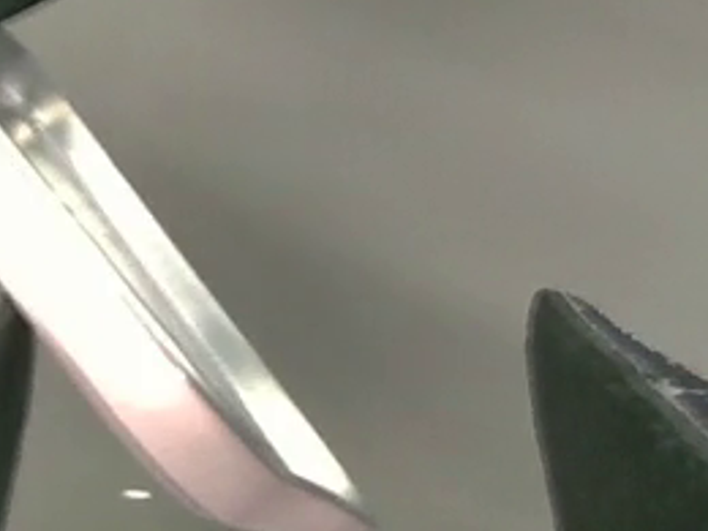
* **distance from camera to the point at <276, 140> (millimeters):** 399
* **viewer distance to the point at <352, 333> (millimeters):** 389
* **the point at <344, 401> observed depth (millimeters):** 382
* **camera-to-point at <251, 437> distance (millimeters):** 140
* **the point at <224, 9> depth from viewpoint (millimeters):** 406
* **depth at the point at <273, 151> (millimeters):** 397
* **the point at <614, 63> camera range (millimeters):** 453
